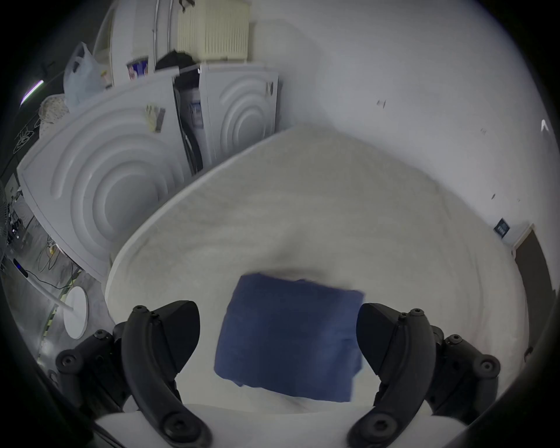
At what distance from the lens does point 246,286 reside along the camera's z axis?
0.232 metres

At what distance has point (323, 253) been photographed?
32.1 centimetres

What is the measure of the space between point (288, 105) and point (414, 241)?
1074 millimetres

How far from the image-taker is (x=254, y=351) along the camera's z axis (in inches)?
6.72

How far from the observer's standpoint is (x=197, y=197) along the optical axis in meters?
0.394

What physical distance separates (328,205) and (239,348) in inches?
14.09

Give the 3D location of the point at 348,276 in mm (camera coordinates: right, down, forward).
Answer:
(131, 100, 291)

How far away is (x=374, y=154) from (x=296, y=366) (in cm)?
85.0

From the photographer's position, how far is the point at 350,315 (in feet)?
0.656

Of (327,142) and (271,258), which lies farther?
(327,142)

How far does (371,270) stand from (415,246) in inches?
6.99

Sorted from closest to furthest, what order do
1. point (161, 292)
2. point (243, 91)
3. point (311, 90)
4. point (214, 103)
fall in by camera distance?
point (161, 292), point (214, 103), point (243, 91), point (311, 90)

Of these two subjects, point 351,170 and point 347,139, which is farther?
point 347,139

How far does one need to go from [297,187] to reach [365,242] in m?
0.226

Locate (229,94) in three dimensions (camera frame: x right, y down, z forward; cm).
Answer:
(-21.3, -54.8, 53.7)

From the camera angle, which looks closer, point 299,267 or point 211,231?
point 299,267

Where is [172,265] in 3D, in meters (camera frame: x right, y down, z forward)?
(-0.212, 0.081, 0.277)

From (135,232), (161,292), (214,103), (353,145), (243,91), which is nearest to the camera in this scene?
(161,292)

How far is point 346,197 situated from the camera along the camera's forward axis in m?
0.432

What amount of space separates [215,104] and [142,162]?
35.6cm

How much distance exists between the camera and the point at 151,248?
0.294 m

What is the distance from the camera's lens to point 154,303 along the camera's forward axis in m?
0.227

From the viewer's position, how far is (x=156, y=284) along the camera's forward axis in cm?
24.9
